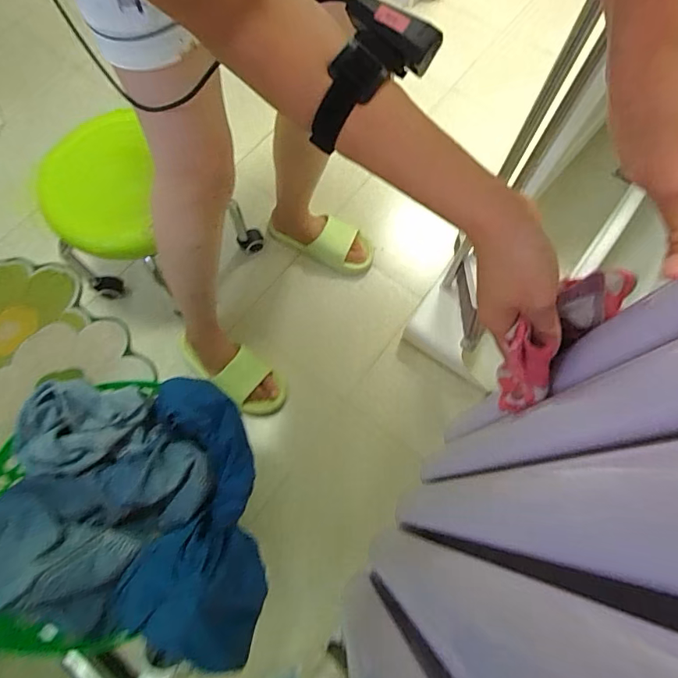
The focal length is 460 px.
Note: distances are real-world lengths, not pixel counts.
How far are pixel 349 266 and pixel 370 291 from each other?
0.243 ft

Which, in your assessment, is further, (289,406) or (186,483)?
(289,406)

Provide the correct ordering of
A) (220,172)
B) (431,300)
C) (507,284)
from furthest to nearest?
(431,300) → (220,172) → (507,284)

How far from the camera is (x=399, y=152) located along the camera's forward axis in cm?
31.6

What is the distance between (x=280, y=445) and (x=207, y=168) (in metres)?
0.561

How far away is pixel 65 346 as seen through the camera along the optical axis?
3.229 feet

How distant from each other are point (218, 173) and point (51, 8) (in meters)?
1.289

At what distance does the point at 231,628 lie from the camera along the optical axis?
0.566 m

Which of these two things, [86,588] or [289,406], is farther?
[289,406]

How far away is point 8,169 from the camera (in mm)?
1197

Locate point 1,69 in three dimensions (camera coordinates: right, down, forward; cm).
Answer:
(-97.0, -77.8, 126.5)

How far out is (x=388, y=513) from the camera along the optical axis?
33.92 inches

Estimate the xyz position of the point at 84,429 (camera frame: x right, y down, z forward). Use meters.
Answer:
(-0.368, 0.130, 0.663)

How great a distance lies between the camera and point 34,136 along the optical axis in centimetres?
128.2

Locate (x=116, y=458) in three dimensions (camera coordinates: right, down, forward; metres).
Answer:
(-0.328, 0.175, 0.680)

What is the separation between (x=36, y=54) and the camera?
1315 mm

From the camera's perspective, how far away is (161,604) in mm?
572

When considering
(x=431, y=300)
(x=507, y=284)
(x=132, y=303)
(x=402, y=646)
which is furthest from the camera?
(x=132, y=303)

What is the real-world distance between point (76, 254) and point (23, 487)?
1.621 ft

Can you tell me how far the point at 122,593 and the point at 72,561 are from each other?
0.253 ft

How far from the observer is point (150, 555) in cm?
61.3

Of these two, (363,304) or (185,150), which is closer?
(185,150)
